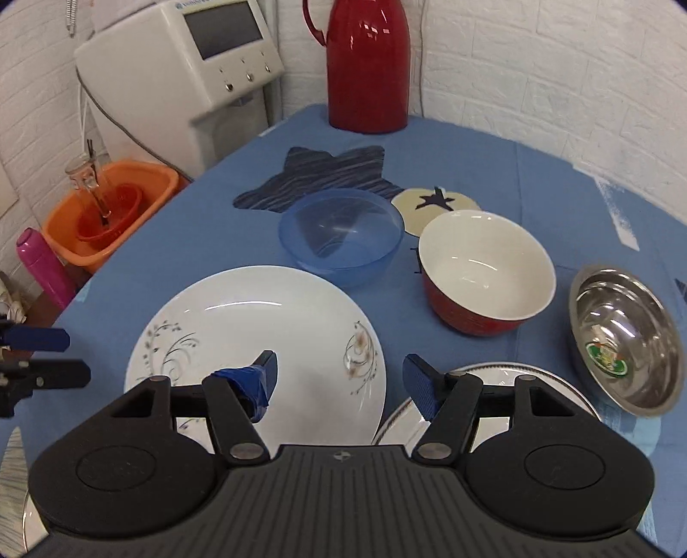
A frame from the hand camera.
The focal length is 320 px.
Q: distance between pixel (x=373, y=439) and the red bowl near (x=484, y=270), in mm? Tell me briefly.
distance from pixel (x=373, y=439) to the red bowl near (x=484, y=270) is roughly 173 millimetres
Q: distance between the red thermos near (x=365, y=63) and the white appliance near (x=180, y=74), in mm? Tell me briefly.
distance from the red thermos near (x=365, y=63) to the white appliance near (x=180, y=74) is roughly 288 millimetres
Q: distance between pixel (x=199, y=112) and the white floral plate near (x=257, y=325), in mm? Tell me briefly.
distance from pixel (x=199, y=112) to the white floral plate near (x=257, y=325) is roughly 399 millimetres
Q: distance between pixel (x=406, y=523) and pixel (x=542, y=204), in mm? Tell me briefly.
distance from pixel (x=406, y=523) to pixel (x=542, y=204) is roughly 427 millimetres
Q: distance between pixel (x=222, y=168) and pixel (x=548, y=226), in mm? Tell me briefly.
distance from pixel (x=222, y=168) to pixel (x=548, y=226) is roughly 440 millimetres
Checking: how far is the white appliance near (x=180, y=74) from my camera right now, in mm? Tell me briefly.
The camera sees the white appliance near (x=180, y=74) at a depth of 377 millimetres.
